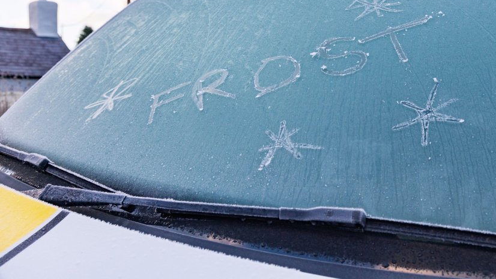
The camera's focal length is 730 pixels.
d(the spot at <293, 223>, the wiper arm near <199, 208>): 16.4cm.
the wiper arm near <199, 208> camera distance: 121.3cm.
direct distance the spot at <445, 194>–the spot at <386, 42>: 33.5cm.
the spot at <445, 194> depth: 113.0cm.
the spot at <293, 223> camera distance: 116.5cm.
